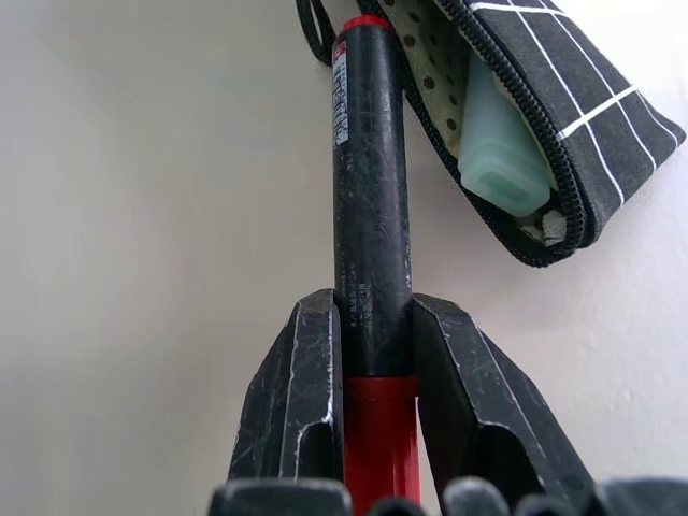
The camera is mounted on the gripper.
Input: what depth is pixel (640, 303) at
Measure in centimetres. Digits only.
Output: 17.2
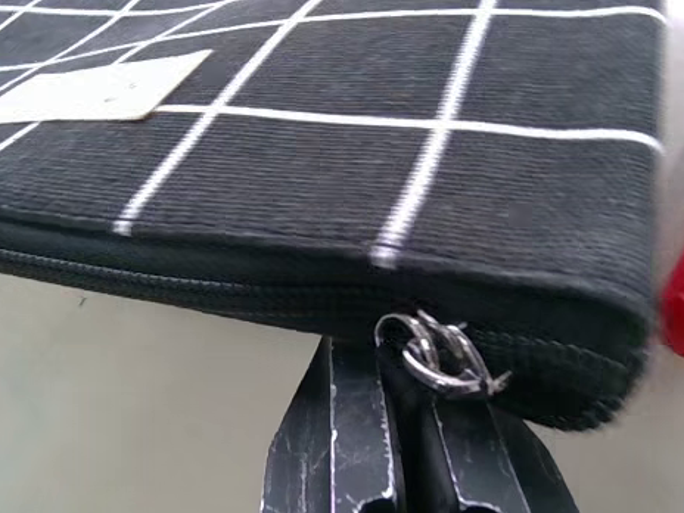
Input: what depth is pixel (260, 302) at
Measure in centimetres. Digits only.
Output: 7.9
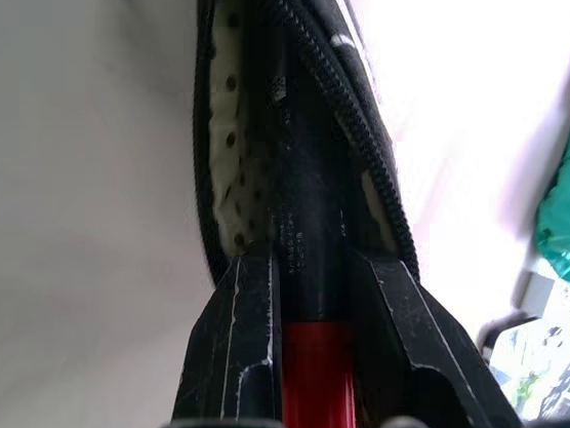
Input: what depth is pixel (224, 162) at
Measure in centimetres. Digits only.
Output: 10.5
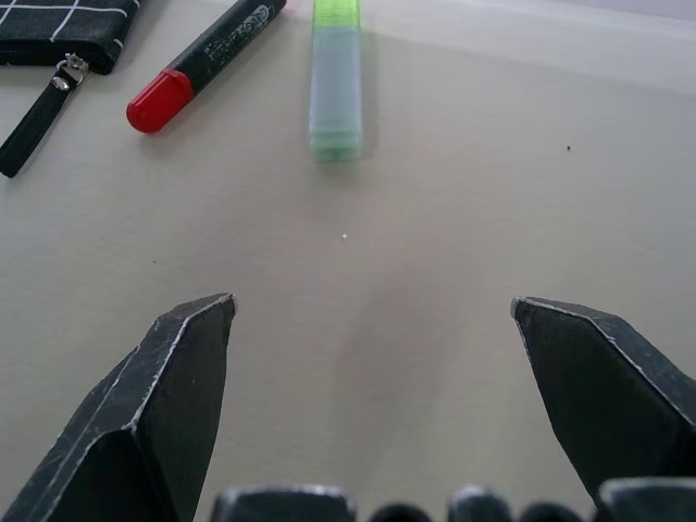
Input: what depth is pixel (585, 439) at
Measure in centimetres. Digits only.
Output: 7.5
